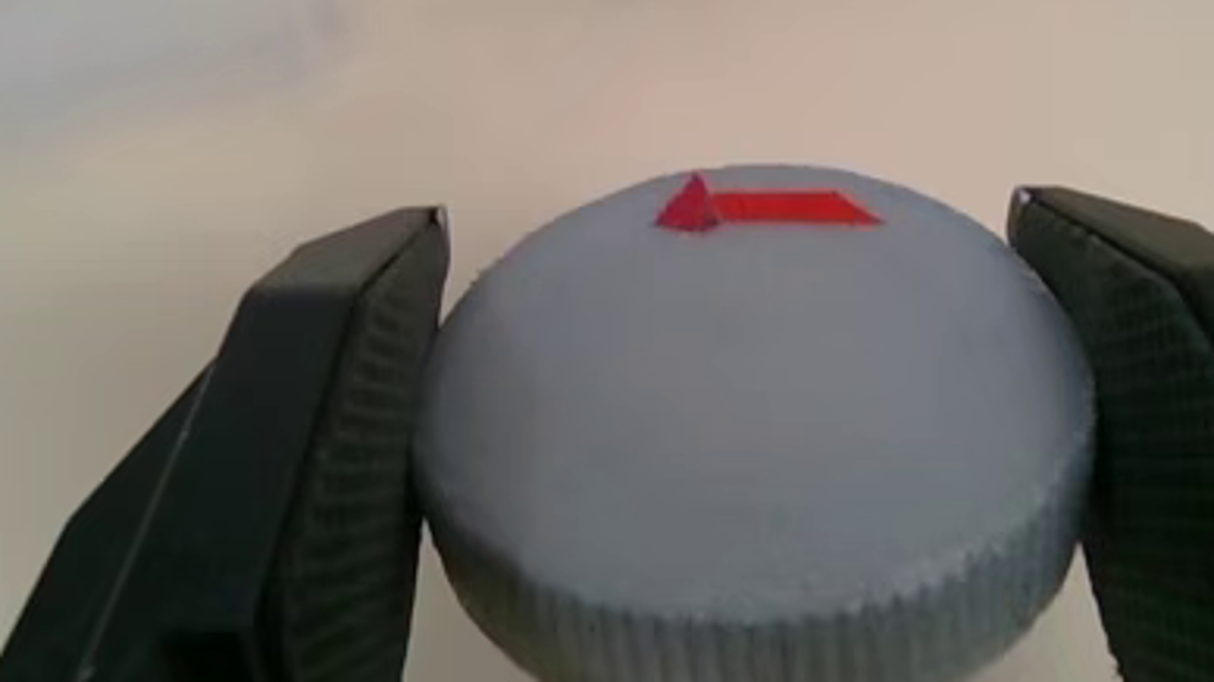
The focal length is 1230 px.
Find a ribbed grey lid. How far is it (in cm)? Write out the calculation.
Position in the image: (755, 470)
Opposite edges: (417, 447), (1090, 447)
Apparent size = 1090 - 417 = 673 px
Actual size ≈ 4.4 cm
Distance from the camera = focal length · actual size / apparent size = 1230 · 4.4 / 673 = 8.0 cm
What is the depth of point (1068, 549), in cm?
7.8
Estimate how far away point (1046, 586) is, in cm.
7.6
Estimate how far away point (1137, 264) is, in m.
0.08
